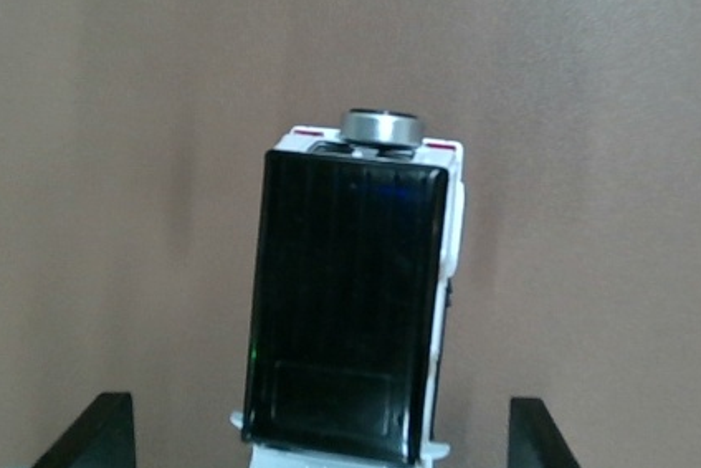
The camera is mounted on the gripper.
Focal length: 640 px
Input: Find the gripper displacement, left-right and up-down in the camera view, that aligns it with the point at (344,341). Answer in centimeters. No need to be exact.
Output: right 1 cm / up 3 cm
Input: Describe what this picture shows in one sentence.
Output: A white object with a shiny black rectangular face and a round silver piece on top sits between two dark gripper fingers in front of a plain brownish background.
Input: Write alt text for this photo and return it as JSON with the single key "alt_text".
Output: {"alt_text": "A white object with a glossy black rectangular panel and a silver round part at the top, against a plain brownish surface, with dark gripper tips at the lower edges."}
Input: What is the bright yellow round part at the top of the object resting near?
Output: The round part is silver, not yellow; it's by the panel's top edge.
